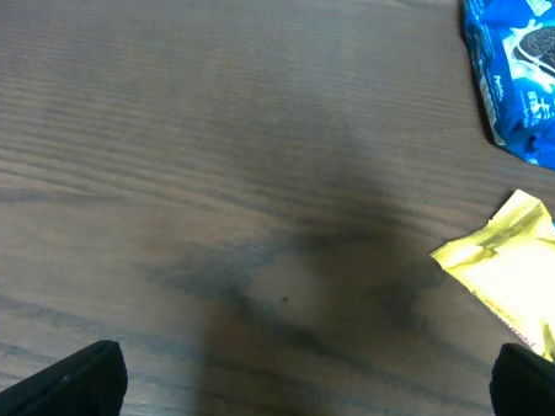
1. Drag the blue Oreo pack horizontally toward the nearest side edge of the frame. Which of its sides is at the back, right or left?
left
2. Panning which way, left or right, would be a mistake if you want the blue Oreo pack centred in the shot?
left
